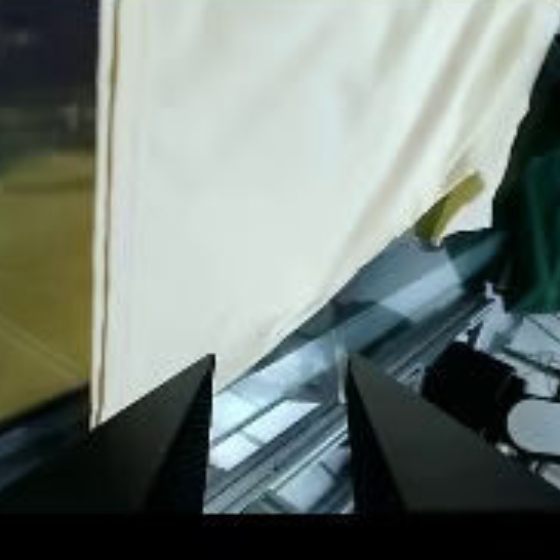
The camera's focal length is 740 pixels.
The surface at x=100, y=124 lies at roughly 268 millimeters from the camera.
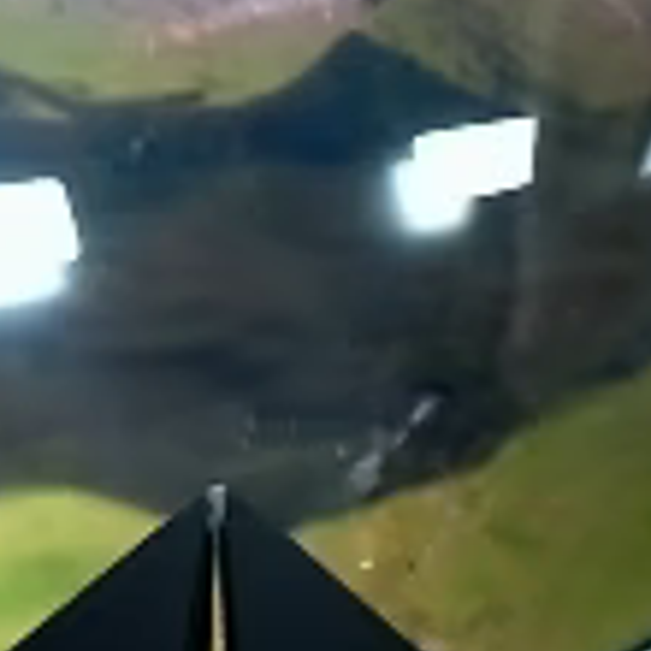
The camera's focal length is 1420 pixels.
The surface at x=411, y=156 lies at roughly 649 millimeters from the camera.
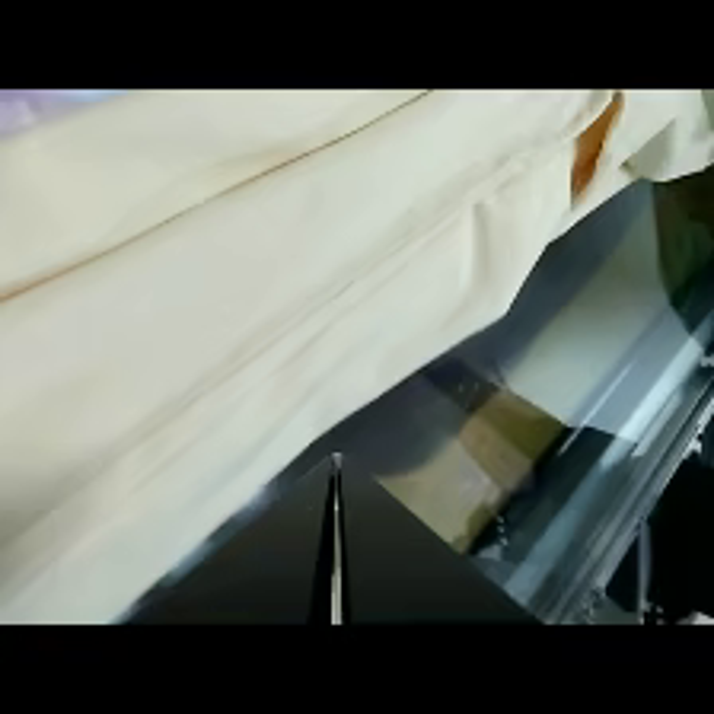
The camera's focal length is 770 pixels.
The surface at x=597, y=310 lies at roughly 598 millimeters from the camera.
